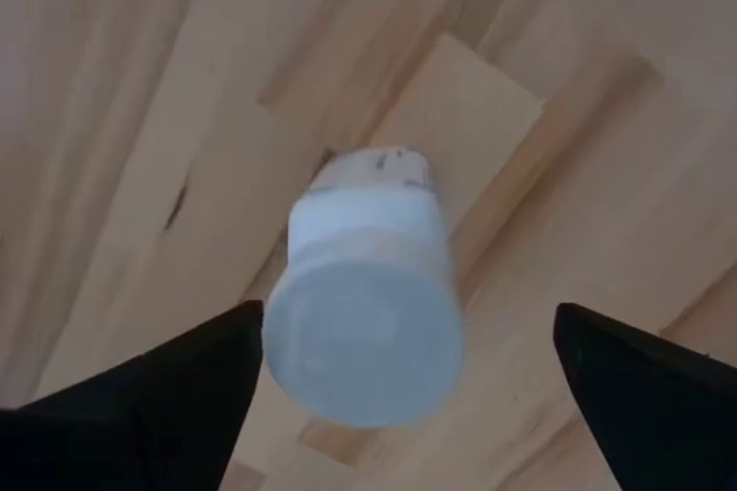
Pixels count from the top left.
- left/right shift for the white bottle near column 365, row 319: left: 1.3 centimetres
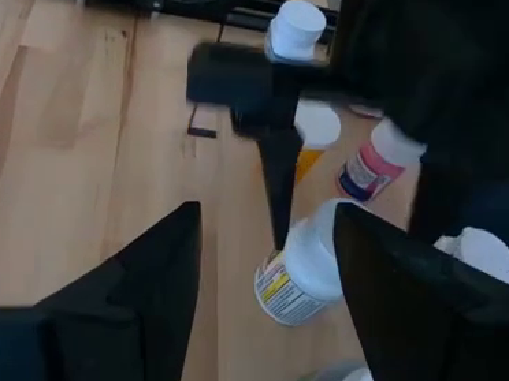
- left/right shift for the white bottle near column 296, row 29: right: 4.0 centimetres
